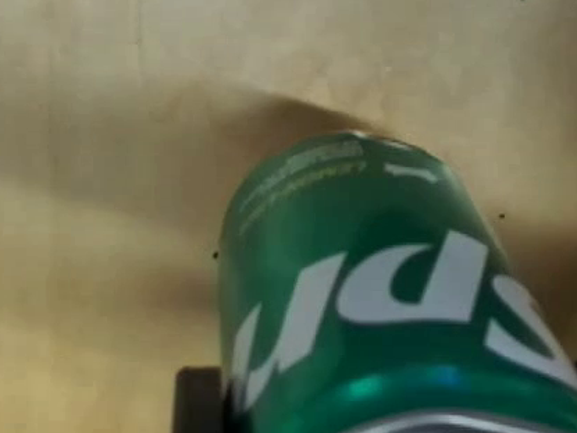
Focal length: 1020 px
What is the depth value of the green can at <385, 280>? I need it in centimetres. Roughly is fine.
approx. 15 cm

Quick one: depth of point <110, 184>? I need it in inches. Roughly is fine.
approx. 10 in

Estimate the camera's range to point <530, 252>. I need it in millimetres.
approx. 248 mm

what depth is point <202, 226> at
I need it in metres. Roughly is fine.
approx. 0.25 m

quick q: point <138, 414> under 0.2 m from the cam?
nope

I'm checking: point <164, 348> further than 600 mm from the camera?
nope

